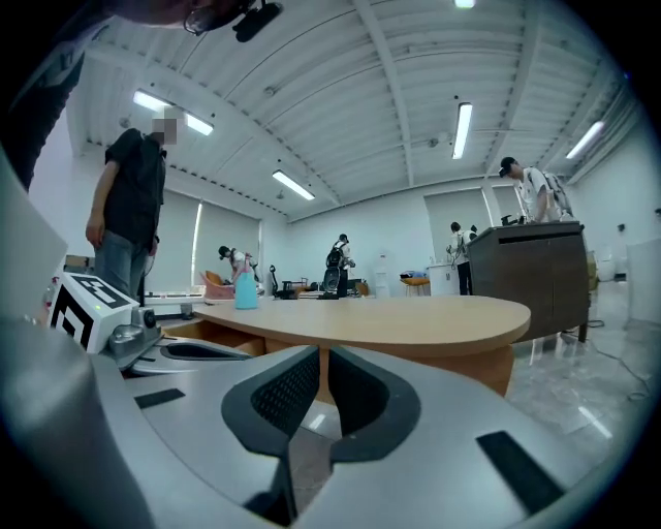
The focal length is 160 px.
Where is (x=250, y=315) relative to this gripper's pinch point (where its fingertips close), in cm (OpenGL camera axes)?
(-19.0, -6.7, -26.2)

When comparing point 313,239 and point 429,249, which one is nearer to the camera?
point 429,249

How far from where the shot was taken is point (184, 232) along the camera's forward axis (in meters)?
2.53

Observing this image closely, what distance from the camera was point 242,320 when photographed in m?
0.30

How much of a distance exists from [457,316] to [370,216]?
12.628 ft

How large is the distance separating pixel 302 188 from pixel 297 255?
7.081ft

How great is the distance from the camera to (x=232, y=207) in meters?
3.36

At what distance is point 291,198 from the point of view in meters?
3.92

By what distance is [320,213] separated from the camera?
174.07 inches

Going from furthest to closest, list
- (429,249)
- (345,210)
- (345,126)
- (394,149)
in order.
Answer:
(345,210), (429,249), (394,149), (345,126)

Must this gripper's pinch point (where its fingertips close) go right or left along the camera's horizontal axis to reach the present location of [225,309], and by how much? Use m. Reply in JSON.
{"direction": "left", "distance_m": 0.335}

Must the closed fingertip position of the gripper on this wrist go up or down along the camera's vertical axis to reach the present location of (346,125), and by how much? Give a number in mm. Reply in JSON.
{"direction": "up", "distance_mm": 2208}

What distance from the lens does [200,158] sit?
2020 millimetres

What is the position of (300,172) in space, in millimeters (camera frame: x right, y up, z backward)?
(-514, 1839, -2652)

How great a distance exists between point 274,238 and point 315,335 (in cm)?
462.8

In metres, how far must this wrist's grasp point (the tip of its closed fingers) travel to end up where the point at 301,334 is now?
0.12

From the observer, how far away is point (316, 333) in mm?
222

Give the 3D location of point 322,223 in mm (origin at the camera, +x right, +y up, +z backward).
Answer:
(-127, 1295, -4349)

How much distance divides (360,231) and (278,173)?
2.33 metres

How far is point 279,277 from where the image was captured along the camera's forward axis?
4468 millimetres

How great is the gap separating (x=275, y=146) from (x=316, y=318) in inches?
109.54

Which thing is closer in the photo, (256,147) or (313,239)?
(256,147)

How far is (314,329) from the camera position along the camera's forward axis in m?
0.24

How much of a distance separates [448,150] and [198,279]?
5650mm

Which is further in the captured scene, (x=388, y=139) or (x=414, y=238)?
(x=414, y=238)

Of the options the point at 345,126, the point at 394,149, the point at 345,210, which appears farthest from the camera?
the point at 345,210

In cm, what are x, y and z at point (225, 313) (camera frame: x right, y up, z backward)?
(-28.6, -12.6, -38.6)
